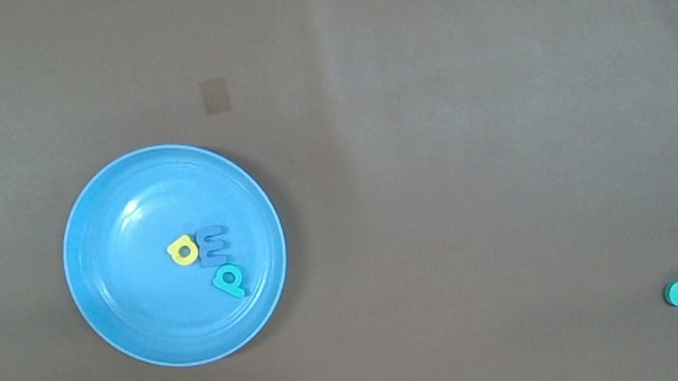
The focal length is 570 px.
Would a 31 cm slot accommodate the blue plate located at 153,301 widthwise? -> Yes
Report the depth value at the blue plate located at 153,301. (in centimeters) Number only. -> 52.5
